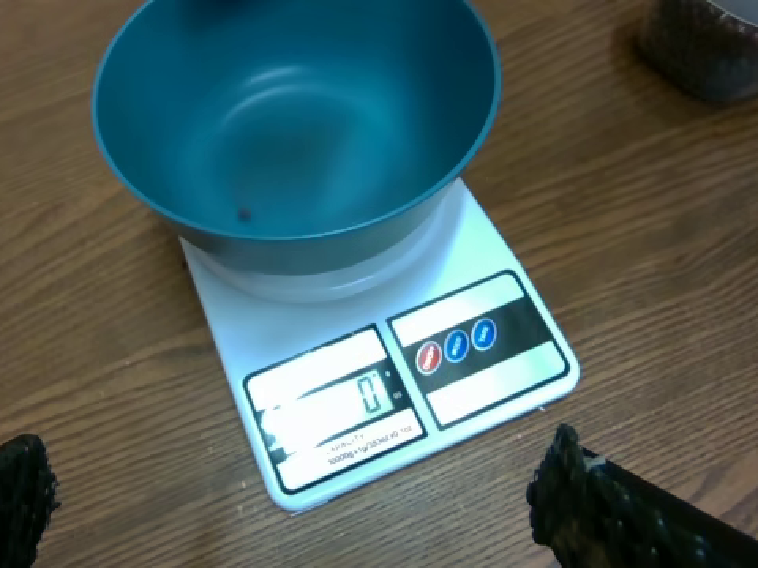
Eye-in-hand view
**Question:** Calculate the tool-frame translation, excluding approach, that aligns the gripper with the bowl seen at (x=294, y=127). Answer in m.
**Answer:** You'd move 0.005 m to the left and 0.026 m up.

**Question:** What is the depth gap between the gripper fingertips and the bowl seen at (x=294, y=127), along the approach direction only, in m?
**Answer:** Roughly 0.221 m.

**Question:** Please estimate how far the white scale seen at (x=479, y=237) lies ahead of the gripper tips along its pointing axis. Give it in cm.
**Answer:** Roughly 17.1 cm.

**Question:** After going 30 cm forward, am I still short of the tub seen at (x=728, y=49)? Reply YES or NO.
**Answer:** NO

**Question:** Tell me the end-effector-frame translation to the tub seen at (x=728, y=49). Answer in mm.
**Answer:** The hand-frame displacement from the fingertips to the tub seen at (x=728, y=49) is 230 mm to the right, 66 mm up and 233 mm forward.

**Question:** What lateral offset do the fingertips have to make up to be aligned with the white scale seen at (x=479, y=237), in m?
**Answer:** It's 0.088 m to the right.

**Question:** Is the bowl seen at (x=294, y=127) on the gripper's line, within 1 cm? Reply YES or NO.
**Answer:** NO

